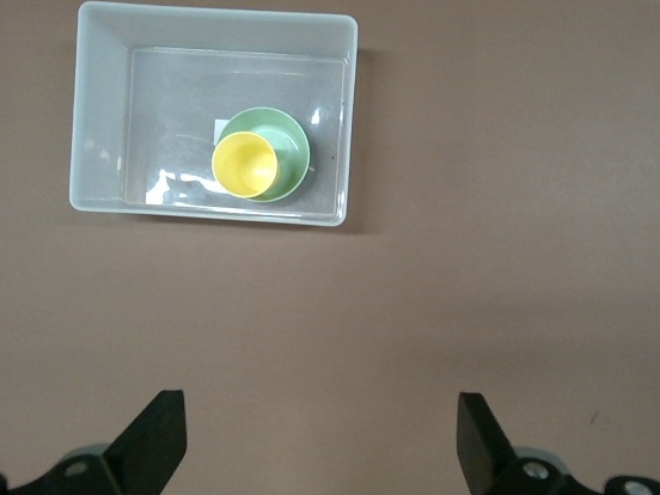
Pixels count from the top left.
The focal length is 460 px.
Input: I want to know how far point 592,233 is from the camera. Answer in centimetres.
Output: 61.6 centimetres
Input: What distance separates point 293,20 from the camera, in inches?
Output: 21.3 inches
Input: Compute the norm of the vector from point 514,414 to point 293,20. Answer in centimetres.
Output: 58.6 centimetres
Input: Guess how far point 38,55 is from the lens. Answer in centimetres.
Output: 64.2 centimetres
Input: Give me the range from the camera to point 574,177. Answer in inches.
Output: 24.2 inches
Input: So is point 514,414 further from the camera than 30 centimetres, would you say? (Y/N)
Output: Y
